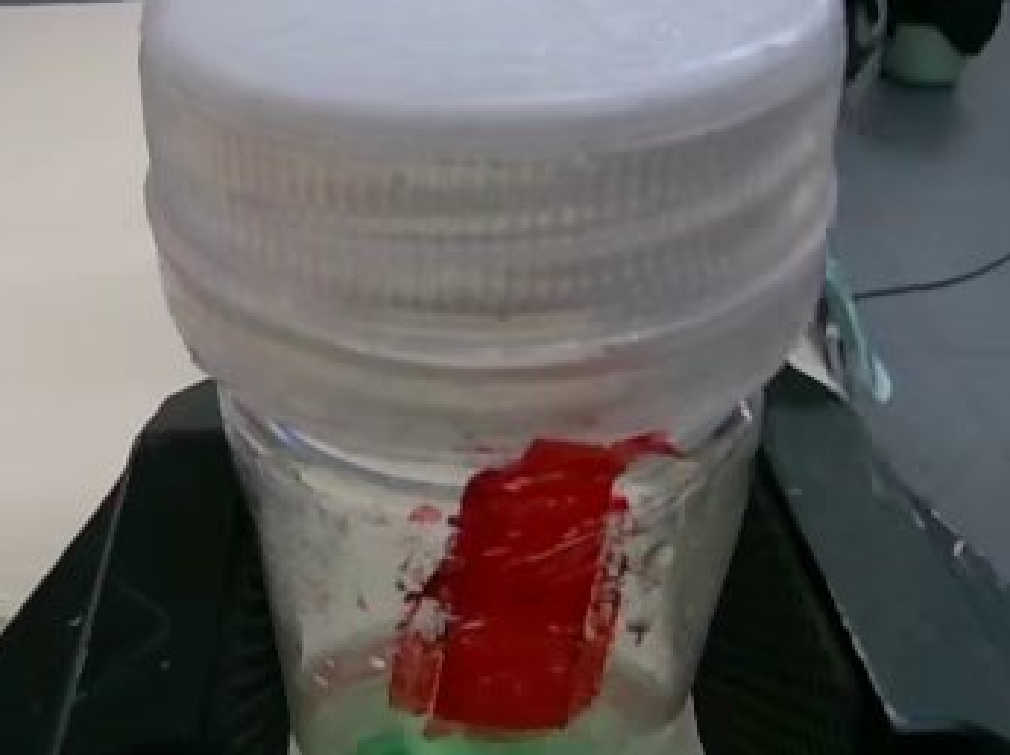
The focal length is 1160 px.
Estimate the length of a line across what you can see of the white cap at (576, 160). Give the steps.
Real span ~ 3.4 cm
Edges: (151, 177), (830, 150)
Span in the image = sqrt((830 - 151)**2 + (177 - 150)**2) = 680 px
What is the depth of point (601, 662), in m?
0.066
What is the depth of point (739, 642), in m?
0.069
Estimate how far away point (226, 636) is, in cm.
6.1
